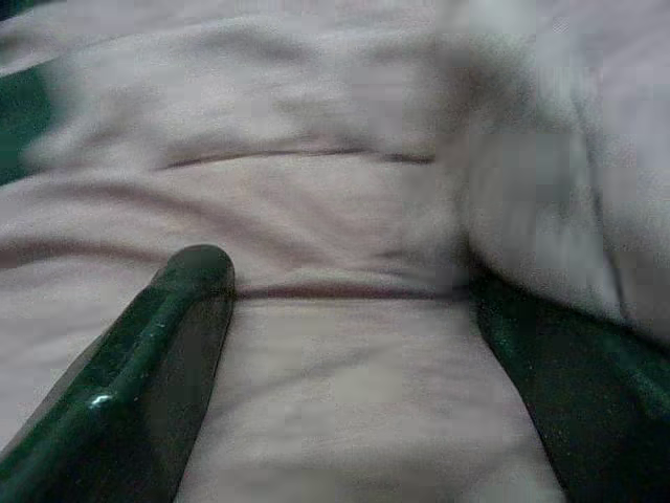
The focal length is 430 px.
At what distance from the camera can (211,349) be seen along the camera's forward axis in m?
0.084

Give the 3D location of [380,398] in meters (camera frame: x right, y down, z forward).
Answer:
(0.008, 0.027, 0.078)

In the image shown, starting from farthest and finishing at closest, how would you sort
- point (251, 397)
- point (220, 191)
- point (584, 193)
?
point (220, 191), point (251, 397), point (584, 193)

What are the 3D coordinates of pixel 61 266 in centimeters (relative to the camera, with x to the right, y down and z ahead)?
(-6.7, 0.4, 10.3)

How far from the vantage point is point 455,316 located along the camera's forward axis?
0.304ft

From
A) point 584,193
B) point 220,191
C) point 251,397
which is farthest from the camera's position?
point 220,191

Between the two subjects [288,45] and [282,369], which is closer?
[282,369]

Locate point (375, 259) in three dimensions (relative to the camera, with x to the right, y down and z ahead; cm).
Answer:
(0.9, 0.2, 9.7)

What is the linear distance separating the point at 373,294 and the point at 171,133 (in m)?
0.069

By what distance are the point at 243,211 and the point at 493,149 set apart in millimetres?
61

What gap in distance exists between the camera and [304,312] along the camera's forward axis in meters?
0.097

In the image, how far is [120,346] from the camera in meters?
0.061

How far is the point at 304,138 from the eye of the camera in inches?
4.35

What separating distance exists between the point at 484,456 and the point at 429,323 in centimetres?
2.7

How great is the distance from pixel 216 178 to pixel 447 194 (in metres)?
0.059

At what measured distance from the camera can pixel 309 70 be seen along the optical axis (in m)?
0.116

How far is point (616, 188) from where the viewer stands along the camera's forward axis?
0.056 m

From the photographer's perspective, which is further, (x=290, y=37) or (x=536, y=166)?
(x=290, y=37)

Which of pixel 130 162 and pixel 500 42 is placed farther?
pixel 130 162

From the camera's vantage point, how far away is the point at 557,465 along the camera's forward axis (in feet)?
0.231

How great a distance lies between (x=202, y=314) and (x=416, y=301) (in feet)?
0.150

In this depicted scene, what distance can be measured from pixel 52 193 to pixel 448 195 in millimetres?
99

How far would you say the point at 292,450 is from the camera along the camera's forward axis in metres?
0.074
